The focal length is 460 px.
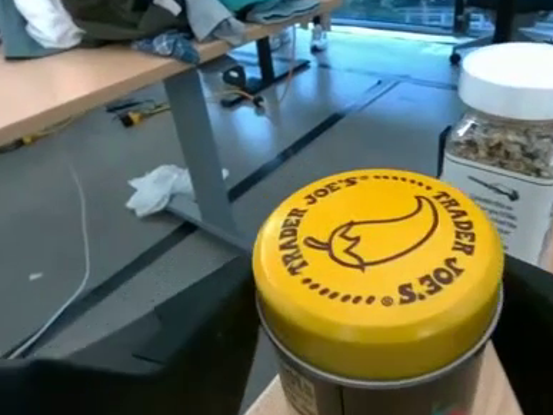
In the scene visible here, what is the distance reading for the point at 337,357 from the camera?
0.075m

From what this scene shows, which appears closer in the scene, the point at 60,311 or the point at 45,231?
the point at 60,311

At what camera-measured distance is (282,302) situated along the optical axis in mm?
79

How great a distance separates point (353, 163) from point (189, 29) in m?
1.240

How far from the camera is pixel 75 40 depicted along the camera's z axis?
3.306ft

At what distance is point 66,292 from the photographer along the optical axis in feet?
5.349

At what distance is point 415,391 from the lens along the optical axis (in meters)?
0.077

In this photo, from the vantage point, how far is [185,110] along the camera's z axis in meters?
1.394

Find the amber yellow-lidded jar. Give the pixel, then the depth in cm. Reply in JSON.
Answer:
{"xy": [375, 301], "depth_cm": 7.4}

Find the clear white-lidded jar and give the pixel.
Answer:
(517, 150)

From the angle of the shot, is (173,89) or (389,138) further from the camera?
(389,138)

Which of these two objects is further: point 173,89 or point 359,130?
point 359,130

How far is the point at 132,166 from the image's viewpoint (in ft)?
7.572

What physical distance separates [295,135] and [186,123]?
102.3 centimetres

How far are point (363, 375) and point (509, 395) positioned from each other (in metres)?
0.308

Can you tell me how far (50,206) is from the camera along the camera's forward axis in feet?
6.936

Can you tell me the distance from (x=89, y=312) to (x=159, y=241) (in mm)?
366

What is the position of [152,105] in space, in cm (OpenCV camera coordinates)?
(-75.0, -62.4, 287.4)

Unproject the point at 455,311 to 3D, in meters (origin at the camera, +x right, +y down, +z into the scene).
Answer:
(0.029, 0.017, 0.072)
